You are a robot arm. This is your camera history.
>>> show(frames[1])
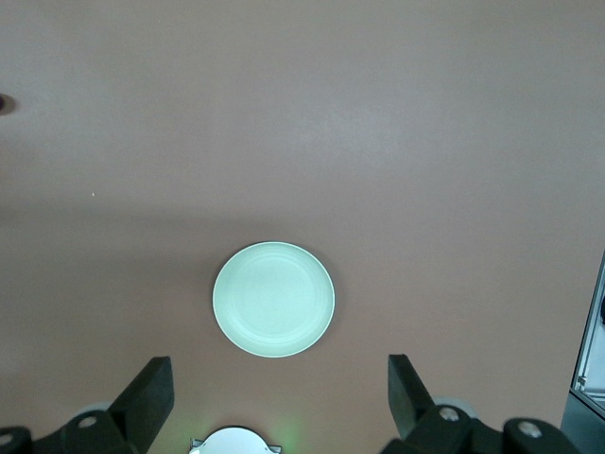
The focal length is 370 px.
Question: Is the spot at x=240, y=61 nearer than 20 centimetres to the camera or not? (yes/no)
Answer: No

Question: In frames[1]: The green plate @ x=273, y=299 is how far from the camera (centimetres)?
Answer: Around 68.9 centimetres

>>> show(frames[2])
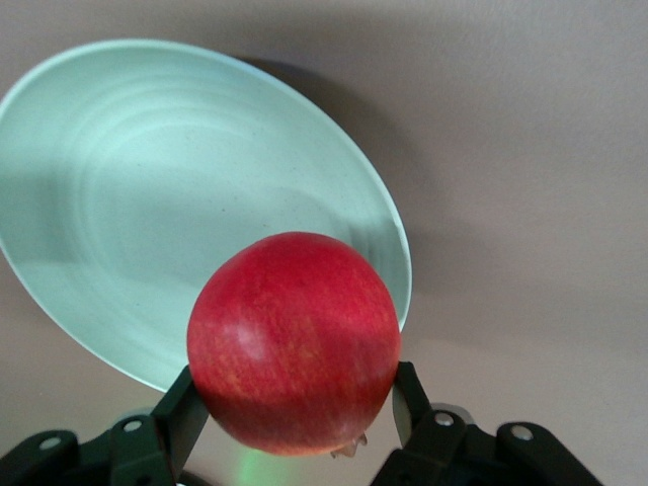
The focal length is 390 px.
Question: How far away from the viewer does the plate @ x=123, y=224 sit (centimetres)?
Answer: Around 21.8 centimetres

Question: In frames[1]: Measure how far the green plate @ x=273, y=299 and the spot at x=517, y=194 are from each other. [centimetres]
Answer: Around 49.3 centimetres

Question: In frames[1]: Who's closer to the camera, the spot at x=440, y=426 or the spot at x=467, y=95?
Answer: The spot at x=440, y=426

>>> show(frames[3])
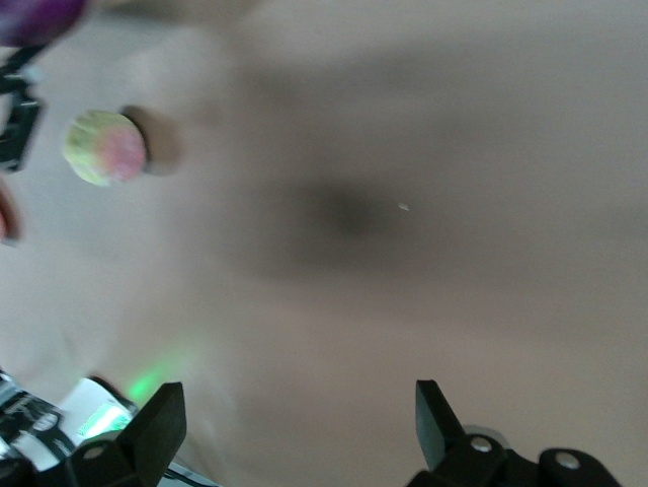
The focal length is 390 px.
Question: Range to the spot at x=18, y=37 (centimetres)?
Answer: Around 28.9 centimetres

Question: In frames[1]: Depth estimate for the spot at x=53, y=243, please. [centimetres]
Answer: Around 66.9 centimetres

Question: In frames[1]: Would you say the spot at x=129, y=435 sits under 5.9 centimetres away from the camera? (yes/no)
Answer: No

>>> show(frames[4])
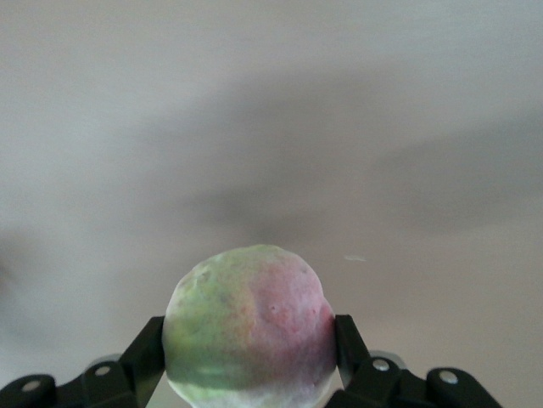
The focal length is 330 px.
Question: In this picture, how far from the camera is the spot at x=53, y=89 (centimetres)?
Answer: Around 32.3 centimetres

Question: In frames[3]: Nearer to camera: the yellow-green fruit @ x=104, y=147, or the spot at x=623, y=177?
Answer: The spot at x=623, y=177

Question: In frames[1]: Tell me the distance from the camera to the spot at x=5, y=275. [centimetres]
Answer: Around 67.7 centimetres

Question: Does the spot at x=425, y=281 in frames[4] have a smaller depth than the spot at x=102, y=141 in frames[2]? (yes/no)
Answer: No

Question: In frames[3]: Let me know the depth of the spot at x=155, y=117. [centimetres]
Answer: Around 41.0 centimetres

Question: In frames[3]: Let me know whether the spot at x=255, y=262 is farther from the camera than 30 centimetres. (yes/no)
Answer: Yes

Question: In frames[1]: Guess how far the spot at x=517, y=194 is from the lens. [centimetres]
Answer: Around 67.1 centimetres

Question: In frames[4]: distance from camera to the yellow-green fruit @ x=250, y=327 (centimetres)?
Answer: Around 11.2 centimetres

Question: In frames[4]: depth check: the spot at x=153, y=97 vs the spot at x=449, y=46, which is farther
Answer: The spot at x=153, y=97

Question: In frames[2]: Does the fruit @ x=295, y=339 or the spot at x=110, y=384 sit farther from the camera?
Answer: The spot at x=110, y=384

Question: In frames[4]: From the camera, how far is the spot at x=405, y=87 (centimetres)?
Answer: Around 24.2 centimetres

